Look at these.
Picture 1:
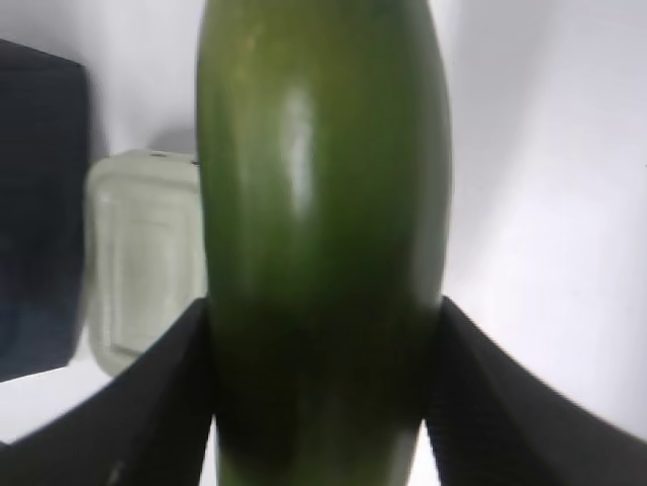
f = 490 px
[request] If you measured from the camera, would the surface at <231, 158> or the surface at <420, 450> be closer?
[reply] the surface at <231, 158>
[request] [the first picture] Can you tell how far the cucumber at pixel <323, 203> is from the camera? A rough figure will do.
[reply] 74 mm
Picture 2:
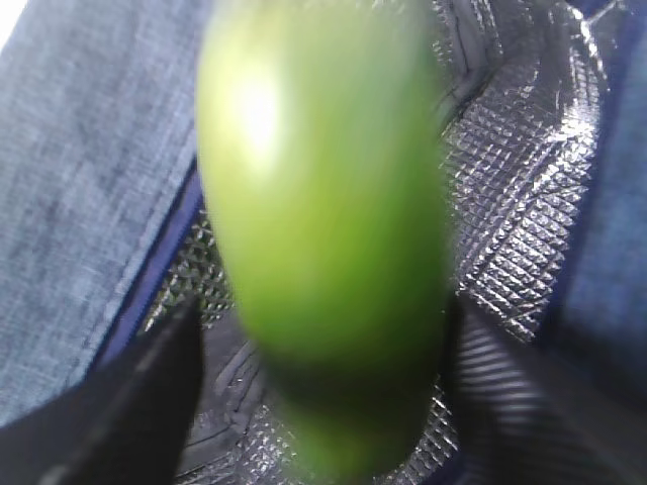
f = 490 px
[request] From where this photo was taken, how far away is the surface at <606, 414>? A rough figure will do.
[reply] 73 mm
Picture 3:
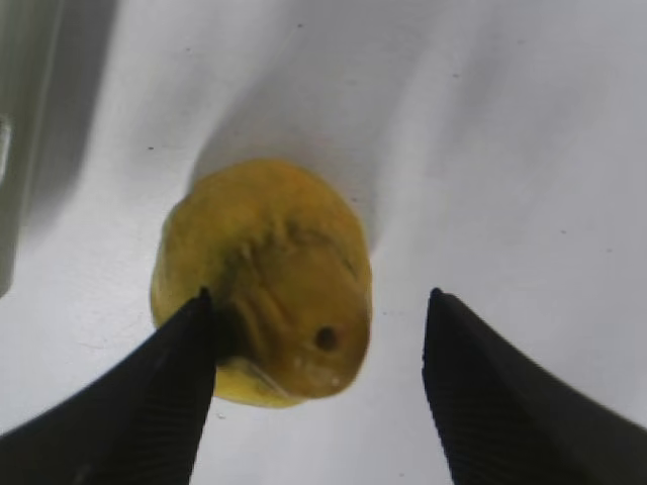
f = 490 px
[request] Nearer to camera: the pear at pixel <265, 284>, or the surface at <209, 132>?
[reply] the pear at pixel <265, 284>
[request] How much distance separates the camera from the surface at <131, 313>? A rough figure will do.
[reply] 183 mm
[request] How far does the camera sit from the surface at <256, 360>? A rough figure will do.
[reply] 108 mm
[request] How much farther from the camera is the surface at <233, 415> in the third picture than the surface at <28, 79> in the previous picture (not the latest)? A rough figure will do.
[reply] 98 mm
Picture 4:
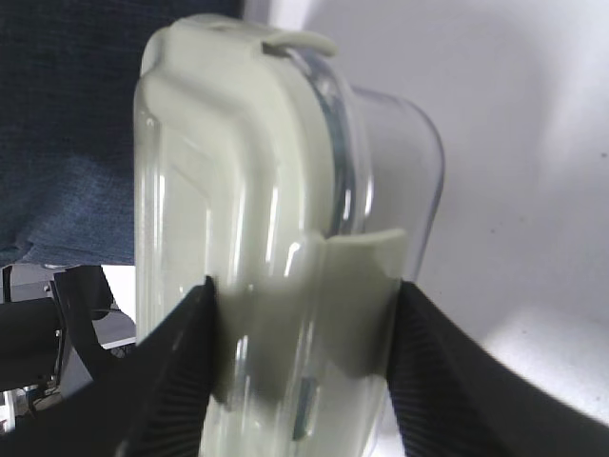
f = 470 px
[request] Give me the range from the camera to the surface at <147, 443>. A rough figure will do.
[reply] 64 mm
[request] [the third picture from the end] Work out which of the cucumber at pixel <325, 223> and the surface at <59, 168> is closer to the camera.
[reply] the cucumber at pixel <325, 223>
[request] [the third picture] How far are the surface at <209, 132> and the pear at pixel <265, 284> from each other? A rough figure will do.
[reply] 73 mm
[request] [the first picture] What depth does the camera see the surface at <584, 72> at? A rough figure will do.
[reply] 252 mm
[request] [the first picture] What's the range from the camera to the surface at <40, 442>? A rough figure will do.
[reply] 66 mm
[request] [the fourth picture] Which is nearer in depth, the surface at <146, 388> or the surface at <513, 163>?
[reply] the surface at <146, 388>
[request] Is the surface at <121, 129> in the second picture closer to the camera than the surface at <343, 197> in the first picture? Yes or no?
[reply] no
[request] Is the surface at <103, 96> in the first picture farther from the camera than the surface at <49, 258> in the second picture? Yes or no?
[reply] yes
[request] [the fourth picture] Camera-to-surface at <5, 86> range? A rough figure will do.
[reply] 163 mm
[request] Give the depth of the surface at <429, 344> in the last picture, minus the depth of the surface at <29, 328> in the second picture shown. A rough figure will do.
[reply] -30 mm
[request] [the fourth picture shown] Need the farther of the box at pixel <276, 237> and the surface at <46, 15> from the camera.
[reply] the surface at <46, 15>
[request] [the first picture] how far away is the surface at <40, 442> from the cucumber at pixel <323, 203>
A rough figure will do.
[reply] 50 mm
